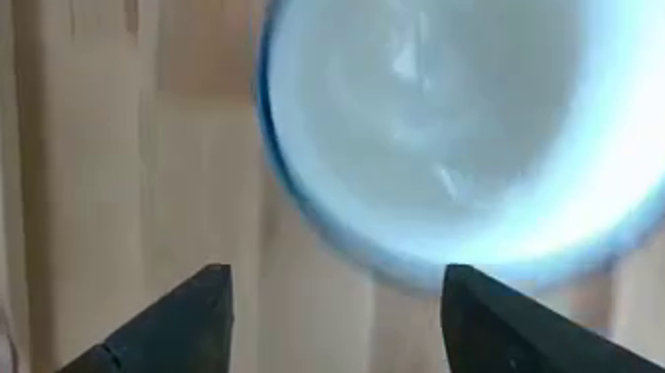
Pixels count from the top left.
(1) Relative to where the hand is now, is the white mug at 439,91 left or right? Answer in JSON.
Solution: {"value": "right"}
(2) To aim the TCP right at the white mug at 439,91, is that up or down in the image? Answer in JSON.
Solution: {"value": "up"}
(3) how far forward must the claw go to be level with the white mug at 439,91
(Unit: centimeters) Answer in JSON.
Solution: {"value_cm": 12.0}
